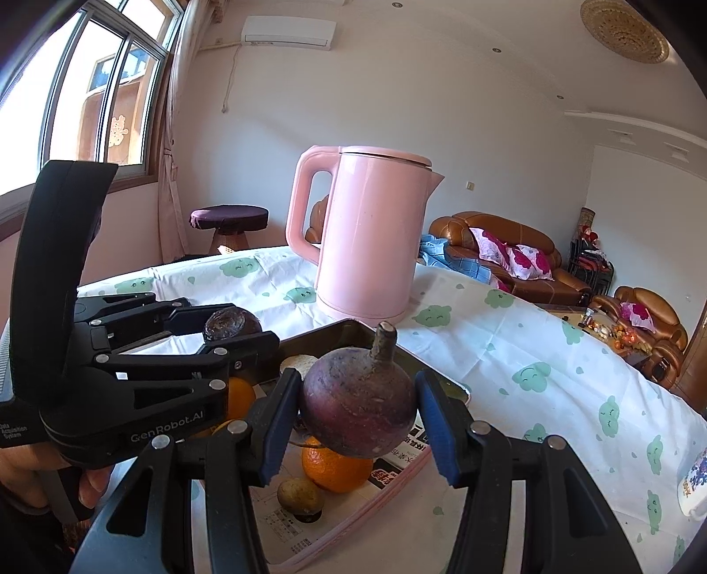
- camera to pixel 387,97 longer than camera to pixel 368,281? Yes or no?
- Yes.
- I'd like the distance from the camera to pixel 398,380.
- 0.10 m.
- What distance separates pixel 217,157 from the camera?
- 1.85 m.
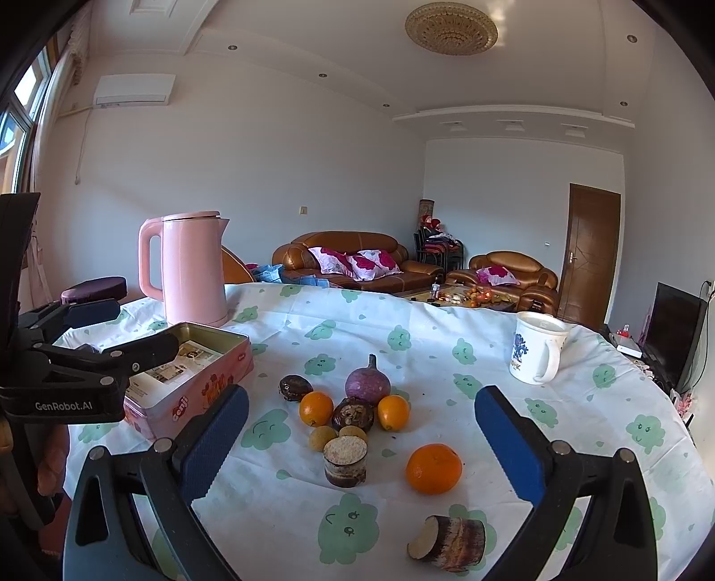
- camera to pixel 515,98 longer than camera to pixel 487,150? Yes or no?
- No.
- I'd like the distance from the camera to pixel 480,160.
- 3.77 m.
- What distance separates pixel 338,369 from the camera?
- 0.39 m.
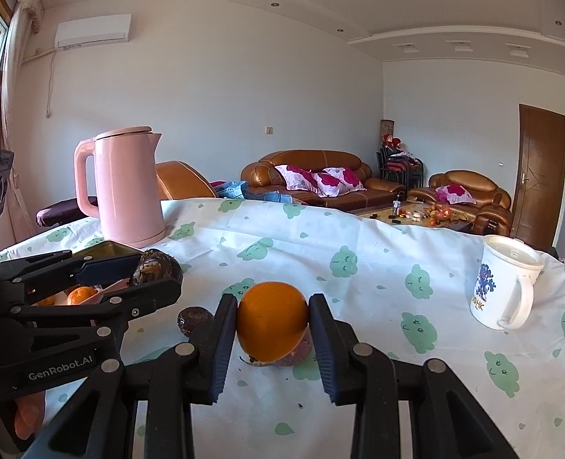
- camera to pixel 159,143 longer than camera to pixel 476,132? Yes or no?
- No.
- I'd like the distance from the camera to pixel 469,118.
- 2.90 m.
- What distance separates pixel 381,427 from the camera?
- 0.04 m.
